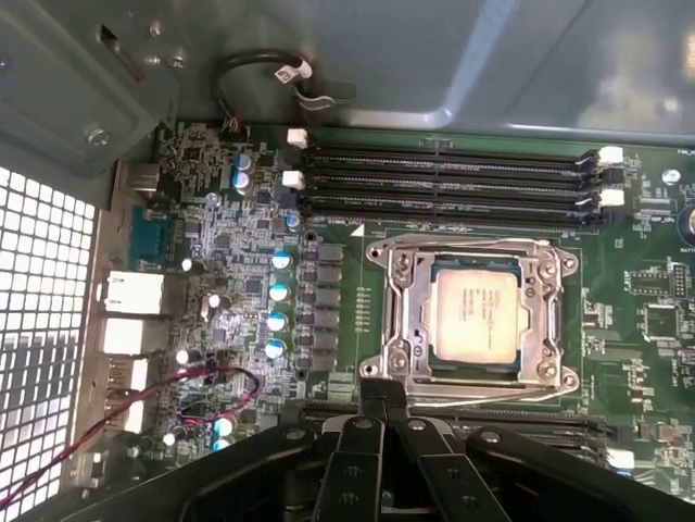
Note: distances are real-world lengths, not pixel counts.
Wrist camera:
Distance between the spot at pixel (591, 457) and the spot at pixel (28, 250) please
23.6 centimeters
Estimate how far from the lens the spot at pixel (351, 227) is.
20.8 centimeters
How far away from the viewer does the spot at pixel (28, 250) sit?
13.9 centimeters
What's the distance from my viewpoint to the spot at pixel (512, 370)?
19.5 centimeters
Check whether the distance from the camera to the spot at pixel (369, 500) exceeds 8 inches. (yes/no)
no
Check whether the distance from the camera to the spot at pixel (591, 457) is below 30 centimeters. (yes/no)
yes
